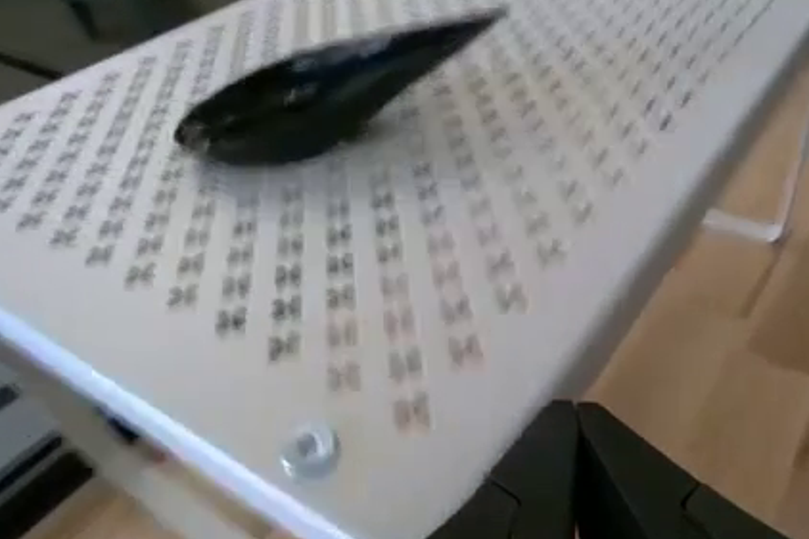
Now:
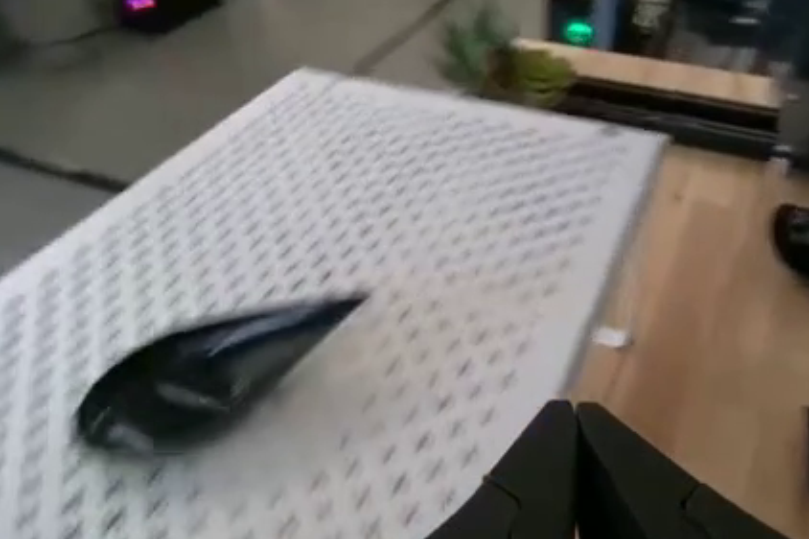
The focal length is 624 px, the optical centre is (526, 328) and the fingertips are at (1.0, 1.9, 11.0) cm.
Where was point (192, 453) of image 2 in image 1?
[284, 166]
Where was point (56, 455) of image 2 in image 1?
[160, 161]
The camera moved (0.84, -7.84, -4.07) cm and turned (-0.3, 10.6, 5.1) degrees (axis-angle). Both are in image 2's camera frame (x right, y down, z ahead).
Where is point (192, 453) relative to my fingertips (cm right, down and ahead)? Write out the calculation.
In image 1: (284, 166)
Lens distortion: small
With the camera's turn undone = (284, 166) rotated by (0.3, -10.6, -5.1) degrees = (123, 176)
Disparity in y = 176 - 453 = -277 px
Pixels from centre = 176 - 328 = -152 px
Depth = (focal length * move down - pixels from centre * move ahead) / disparity = (624 * (-7.84) - (-152) * (-4.07)) / (-277) = (-4892.16 - 618.64) / (-277) = -5510.8 / (-277) = 19.9 cm
Right of the camera = (x - centre x) * depth / focal length = (192 - 526) * 19.9 / 624 = -10.7 cm
Down from the camera = (y - centre y) * depth / focal length = (453 - 328) * 19.9 / 624 = 4.0 cm
From the fingertips = (right, down, depth) - fingertips = (-10.7, 4.0, 19.9) - (1.0, 1.9, 11.0) = (-11.7, 2.1, 8.9) cm
Would the fingertips close on that exact spot? no
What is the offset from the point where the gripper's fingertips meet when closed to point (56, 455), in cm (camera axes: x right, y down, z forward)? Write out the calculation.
In image 1: (160, 161)
Lens distortion: small
With the camera's turn undone = (160, 161) rotated by (0.3, -10.6, -5.1) degrees = (-34, 177)
Disparity in y = 177 - 455 = -278 px
Pixels from centre = 177 - 328 = -151 px
Depth = (focal length * move down - pixels from centre * move ahead) / disparity = (624 * (-7.84) - (-151) * (-4.07)) / (-278) = (-4892.16 - 614.57) / (-278) = -5506.73 / (-278) = 19.8 cm
Right of the camera: about -15.1 cm
Down from the camera: about 4.1 cm
From the fingertips = (right, down, depth) - fingertips = (-15.1, 4.1, 19.8) - (1.0, 1.9, 11.0) = (-16.1, 2.2, 8.8) cm
Would the fingertips close on that exact spot? no
